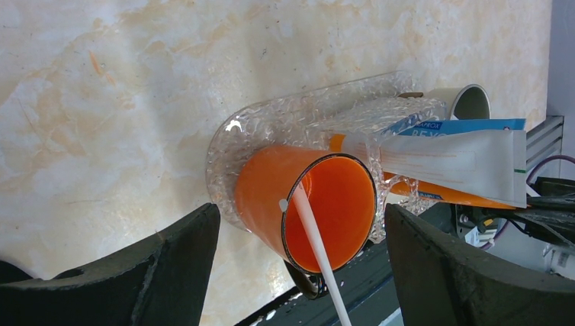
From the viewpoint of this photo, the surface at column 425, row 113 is 11 inches away.
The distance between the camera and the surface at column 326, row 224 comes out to 11 inches.
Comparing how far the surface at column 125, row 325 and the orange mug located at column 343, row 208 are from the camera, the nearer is the surface at column 125, row 325.
